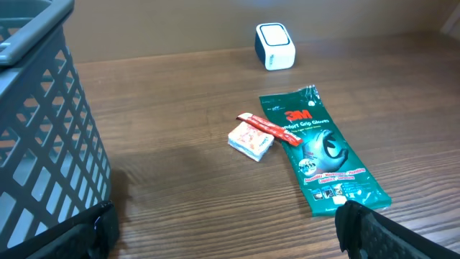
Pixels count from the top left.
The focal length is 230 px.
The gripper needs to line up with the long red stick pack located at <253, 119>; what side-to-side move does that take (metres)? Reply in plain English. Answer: Measured sideways from the fingers, the position of the long red stick pack located at <253, 119> is 0.047 metres right.
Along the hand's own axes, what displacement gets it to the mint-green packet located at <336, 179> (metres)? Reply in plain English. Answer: In the end effector's own frame, reaching the mint-green packet located at <336, 179> takes a move of 0.176 metres right, 0.173 metres down and 0.242 metres forward.
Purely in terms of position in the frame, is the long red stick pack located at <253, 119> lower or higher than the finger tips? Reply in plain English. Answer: The long red stick pack located at <253, 119> is higher in the frame.
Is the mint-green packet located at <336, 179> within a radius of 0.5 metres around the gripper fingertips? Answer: yep
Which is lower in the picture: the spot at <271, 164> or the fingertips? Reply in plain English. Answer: In the picture, the fingertips appear lower than the spot at <271, 164>.
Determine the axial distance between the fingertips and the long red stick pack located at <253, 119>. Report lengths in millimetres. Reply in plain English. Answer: The approach-axis offset between the TCP and the long red stick pack located at <253, 119> is 381 millimetres.
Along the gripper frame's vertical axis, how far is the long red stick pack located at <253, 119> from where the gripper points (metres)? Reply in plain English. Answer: For the arm to point straight at the long red stick pack located at <253, 119>, its up/down shift in the tool frame is 0.125 metres down.
